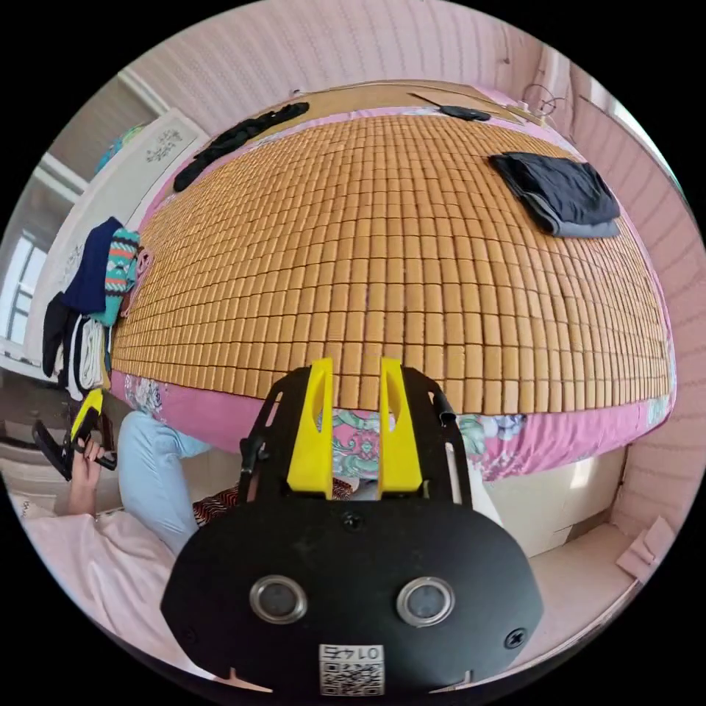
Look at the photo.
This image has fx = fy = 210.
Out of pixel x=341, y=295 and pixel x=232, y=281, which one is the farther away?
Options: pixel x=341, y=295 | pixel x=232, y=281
pixel x=232, y=281
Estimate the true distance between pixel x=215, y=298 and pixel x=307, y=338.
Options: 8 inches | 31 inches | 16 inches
8 inches
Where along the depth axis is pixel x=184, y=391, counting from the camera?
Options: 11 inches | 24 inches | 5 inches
11 inches
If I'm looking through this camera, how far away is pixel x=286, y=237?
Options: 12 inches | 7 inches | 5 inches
12 inches
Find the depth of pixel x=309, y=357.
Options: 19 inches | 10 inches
10 inches
